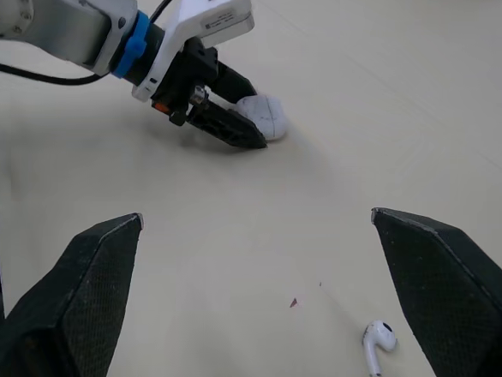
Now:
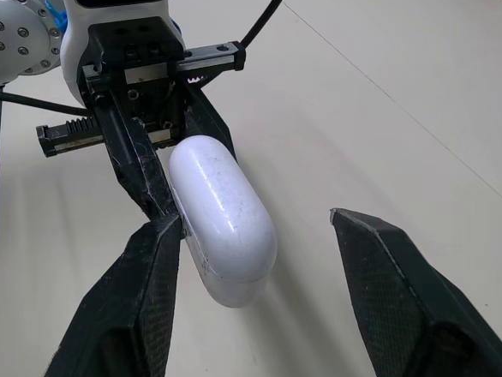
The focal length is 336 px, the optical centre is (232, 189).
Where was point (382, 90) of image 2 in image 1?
[345, 51]
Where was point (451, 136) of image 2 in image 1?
[405, 83]
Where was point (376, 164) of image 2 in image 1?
[349, 104]
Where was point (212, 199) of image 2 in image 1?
moved
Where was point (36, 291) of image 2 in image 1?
[51, 218]
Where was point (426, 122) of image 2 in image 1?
[384, 73]
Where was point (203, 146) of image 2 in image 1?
moved
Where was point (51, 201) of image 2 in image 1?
[53, 144]
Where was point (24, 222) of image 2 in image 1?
[27, 162]
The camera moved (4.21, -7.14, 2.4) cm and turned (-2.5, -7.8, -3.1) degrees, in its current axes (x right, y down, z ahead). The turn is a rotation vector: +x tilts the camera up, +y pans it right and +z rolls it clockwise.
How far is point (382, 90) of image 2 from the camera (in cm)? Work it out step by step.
In image 1: (345, 51)
Lens distortion: small
With the camera's turn undone = (345, 51) rotated by (2.5, 7.8, 3.1) degrees = (410, 33)
Disparity in y = 33 - 90 = -57 px
Pixels from centre = 33 - 189 = -156 px
Depth = (focal length × move down - pixels from centre × move ahead) / disparity = (336 × (-7.14) - (-156) × 2.4) / (-57) = (-2399.04 - (-374.4)) / (-57) = -2024.64 / (-57) = 35.5 cm
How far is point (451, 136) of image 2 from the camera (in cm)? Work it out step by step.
In image 1: (405, 83)
Lens distortion: small
With the camera's turn undone = (405, 83) rotated by (2.5, 7.8, 3.1) degrees = (478, 68)
Disparity in y = 68 - 136 = -68 px
Pixels from centre = 68 - 189 = -121 px
Depth = (focal length × move down - pixels from centre × move ahead) / disparity = (336 × (-7.14) - (-121) × 2.4) / (-68) = (-2399.04 - (-290.4)) / (-68) = -2108.64 / (-68) = 31.0 cm
